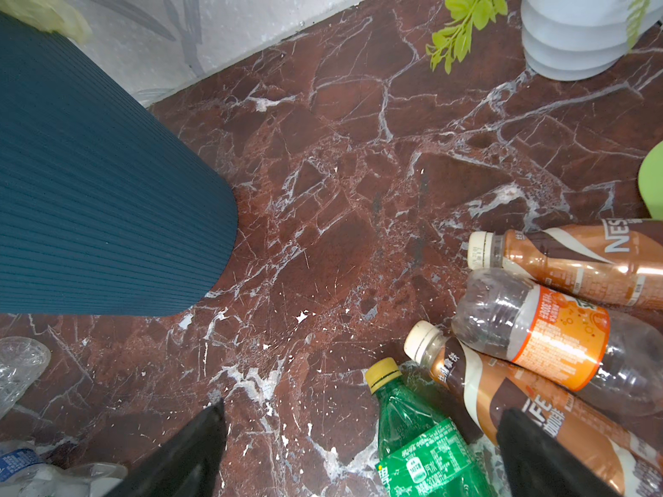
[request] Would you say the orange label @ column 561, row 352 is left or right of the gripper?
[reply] Hmm, right.
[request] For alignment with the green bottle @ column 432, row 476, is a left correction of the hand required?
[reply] No
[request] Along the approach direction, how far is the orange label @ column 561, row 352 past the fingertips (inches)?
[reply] Approx. 3.0 in.
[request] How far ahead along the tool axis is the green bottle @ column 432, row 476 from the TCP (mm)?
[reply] The green bottle @ column 432, row 476: 55 mm.
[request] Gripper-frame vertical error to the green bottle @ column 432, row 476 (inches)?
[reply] It's 5.3 in down.
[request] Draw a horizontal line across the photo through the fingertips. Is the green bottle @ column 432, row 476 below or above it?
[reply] The green bottle @ column 432, row 476 appears below the fingertips in the photo.
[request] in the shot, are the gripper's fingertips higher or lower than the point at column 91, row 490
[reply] In the shot, the gripper's fingertips appear higher than the point at column 91, row 490.
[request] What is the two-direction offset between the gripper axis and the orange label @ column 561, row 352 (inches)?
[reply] You'd move 5.1 in right and 1.8 in down.
